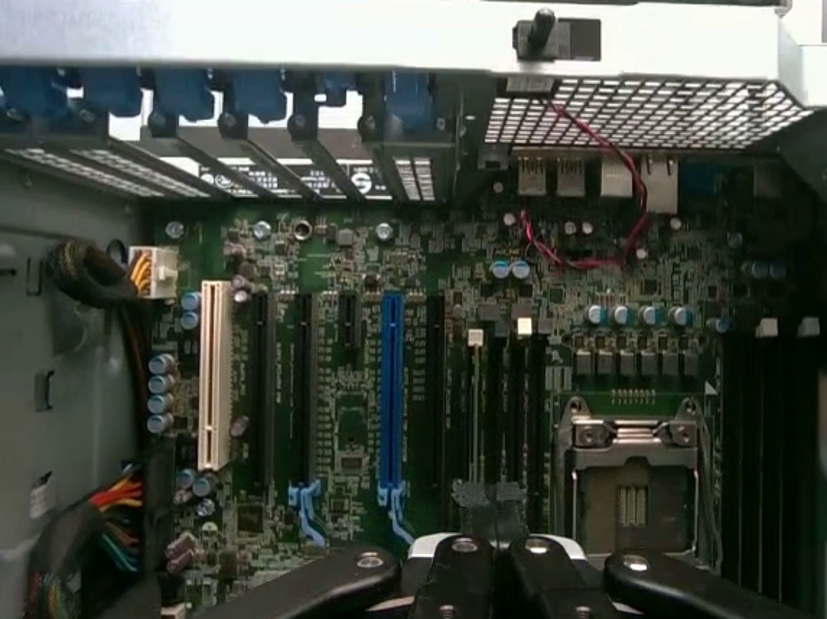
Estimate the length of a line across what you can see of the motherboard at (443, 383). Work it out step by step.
Real size ≈ 27.0 cm
Edges: (153, 405), (720, 363)
Apparent size = √((720 - 153)² + (405 - 363)²) = 569 px
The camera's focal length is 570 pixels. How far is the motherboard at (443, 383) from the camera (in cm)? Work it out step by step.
Distance from the camera = focal length · real size / apparent size = 570 · 27.0 / 569 = 27.0 cm
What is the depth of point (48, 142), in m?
0.169
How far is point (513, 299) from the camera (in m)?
0.275
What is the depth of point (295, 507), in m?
0.269
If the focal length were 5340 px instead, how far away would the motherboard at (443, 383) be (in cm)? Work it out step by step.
Distance from the camera = focal length · real size / apparent size = 5340 · 27.0 / 569 = 253.4 cm
